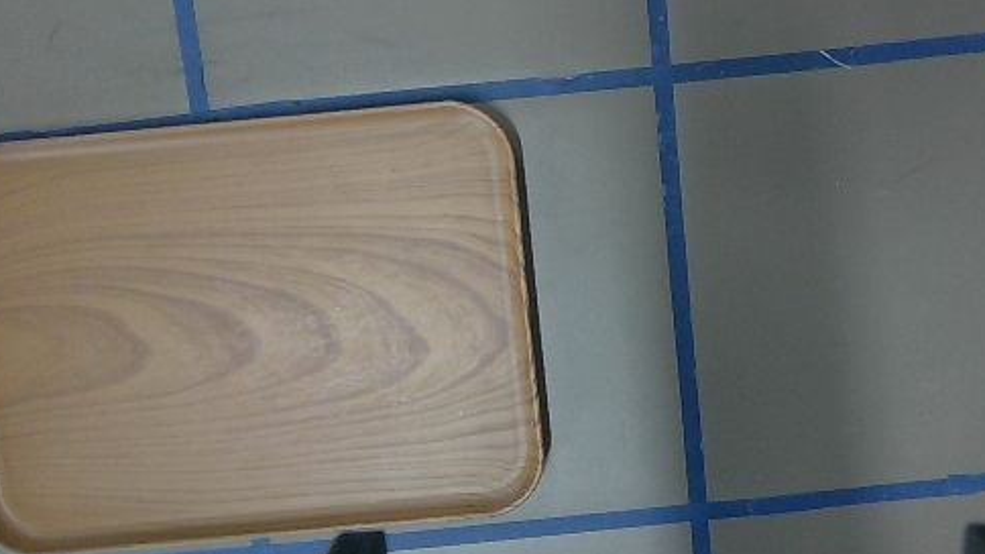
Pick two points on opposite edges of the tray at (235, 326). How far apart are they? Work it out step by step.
True size ≈ 22.5 cm
Opposite edges: (219, 125), (255, 533)
Apparent size = √((255 - 219)² + (533 - 125)²) = 410 px
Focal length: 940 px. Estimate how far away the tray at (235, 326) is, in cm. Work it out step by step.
Depth = focal length · true size / apparent size = 940 · 22.5 / 410 = 51.6 cm
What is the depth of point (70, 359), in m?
0.509
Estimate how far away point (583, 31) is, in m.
0.492
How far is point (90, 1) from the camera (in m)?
0.488
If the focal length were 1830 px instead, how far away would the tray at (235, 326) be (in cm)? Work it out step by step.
Depth = focal length · true size / apparent size = 1830 · 22.5 / 410 = 100.4 cm
